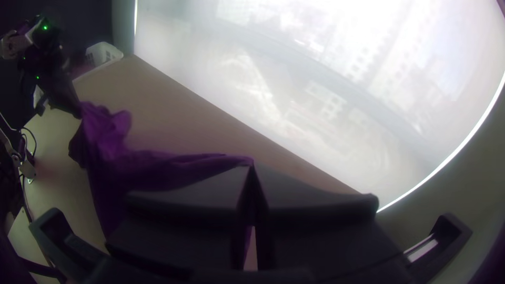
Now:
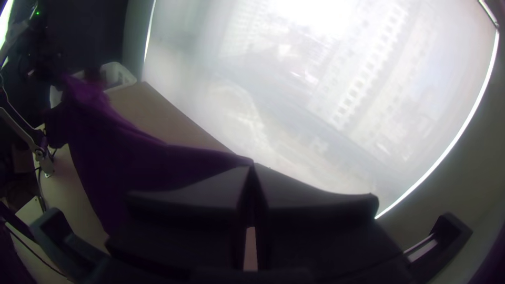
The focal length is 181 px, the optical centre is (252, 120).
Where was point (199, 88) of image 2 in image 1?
[195, 53]
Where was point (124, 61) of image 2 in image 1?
[115, 39]
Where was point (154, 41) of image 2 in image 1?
[142, 12]
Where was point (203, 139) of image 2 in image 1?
[201, 111]
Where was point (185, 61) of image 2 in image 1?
[177, 25]
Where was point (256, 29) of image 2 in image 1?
out of view
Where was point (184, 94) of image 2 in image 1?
[179, 63]
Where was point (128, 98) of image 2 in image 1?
[112, 74]
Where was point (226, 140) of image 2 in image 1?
[231, 112]
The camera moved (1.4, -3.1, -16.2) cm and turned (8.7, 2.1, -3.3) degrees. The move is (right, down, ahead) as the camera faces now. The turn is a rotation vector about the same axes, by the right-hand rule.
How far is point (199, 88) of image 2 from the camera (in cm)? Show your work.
Same point in image 1: (195, 53)
Lens distortion: too large to triangulate
Estimated depth ≈ 100.6 cm
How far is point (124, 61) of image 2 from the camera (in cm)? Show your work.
Same point in image 1: (115, 39)
Lens distortion: too large to triangulate
Estimated depth ≈ 143.6 cm
